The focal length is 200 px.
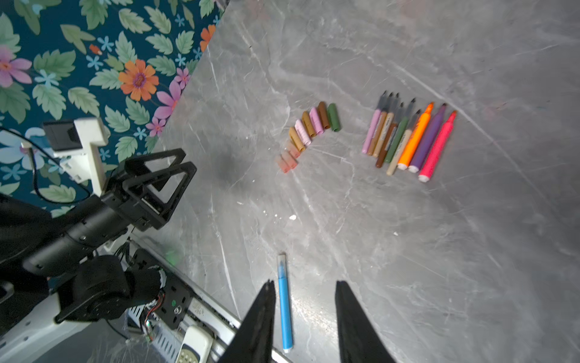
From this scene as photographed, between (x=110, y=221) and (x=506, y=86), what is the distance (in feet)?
1.998

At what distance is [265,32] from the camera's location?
0.563m

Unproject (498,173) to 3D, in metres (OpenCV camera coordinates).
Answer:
(0.285, -0.003, 0.296)

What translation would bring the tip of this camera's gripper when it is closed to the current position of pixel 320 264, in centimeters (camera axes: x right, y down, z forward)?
(3.0, 9.0, 24.9)

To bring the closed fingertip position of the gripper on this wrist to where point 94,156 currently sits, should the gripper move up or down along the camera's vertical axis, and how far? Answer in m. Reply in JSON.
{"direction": "up", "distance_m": 0.073}

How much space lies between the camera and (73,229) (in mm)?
245

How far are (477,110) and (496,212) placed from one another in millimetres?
155

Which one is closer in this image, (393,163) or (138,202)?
(138,202)

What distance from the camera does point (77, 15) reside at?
1.512ft

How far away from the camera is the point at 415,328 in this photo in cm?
27.9

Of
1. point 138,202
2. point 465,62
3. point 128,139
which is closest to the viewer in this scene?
point 138,202

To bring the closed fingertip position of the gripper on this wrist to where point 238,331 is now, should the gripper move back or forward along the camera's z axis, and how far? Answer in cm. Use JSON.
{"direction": "back", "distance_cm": 3.0}

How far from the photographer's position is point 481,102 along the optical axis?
33.0cm

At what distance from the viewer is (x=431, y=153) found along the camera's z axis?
32.2 centimetres

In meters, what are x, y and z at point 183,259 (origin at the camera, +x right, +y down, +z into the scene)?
(-0.261, 0.171, 0.442)

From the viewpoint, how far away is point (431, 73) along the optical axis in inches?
14.63

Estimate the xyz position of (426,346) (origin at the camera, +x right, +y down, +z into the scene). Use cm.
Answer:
(16.3, 21.3, 27.0)

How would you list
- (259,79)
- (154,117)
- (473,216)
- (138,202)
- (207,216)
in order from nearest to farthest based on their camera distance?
1. (138,202)
2. (473,216)
3. (207,216)
4. (259,79)
5. (154,117)

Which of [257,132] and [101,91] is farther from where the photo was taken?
[101,91]

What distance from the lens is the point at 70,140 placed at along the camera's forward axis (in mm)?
232

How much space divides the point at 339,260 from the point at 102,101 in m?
0.695

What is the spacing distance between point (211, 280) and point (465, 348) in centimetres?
41.8

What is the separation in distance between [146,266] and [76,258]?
0.235 m

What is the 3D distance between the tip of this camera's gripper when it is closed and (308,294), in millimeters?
277

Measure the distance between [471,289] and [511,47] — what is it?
372 millimetres

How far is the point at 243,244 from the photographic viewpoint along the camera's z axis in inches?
15.85

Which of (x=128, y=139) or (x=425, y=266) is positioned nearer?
(x=425, y=266)
